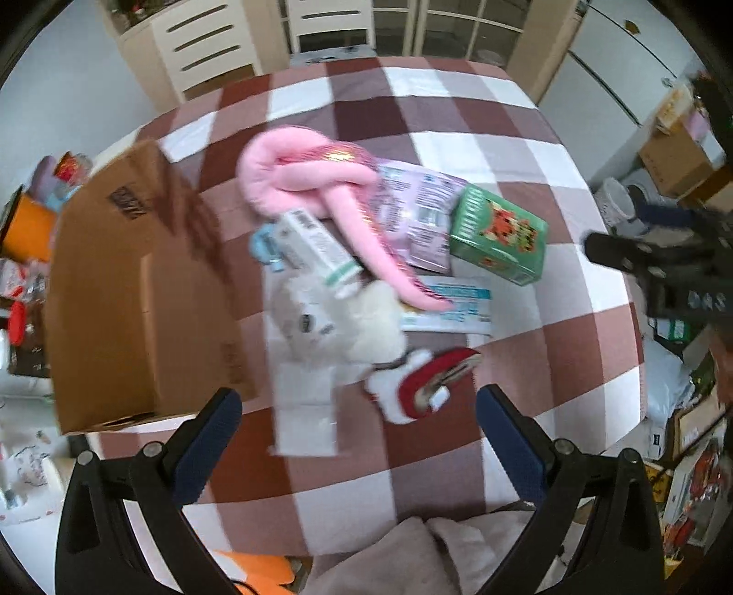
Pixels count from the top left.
How far does the spot at 264,346 lie from the point of view of this shot?
Roughly 28.1cm from the viewpoint.
Work out how far the spot at 346,208 is from the camera's viewpoint.
Looks like 25.0cm.
i need the depth for the spot at 338,181
Depth: 24.0cm.
Please report the distance between the lens and the spot at 484,229.
26.2cm from the camera.
